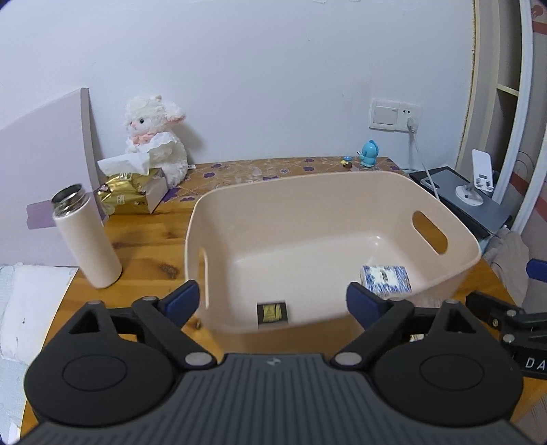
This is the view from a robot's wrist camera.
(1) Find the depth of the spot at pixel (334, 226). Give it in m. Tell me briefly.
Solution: It's roughly 0.379 metres from the lens.
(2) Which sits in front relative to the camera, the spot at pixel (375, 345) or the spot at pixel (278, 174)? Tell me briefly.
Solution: Going with the spot at pixel (375, 345).
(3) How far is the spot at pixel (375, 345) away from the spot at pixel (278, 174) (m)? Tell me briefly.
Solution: 0.562 metres
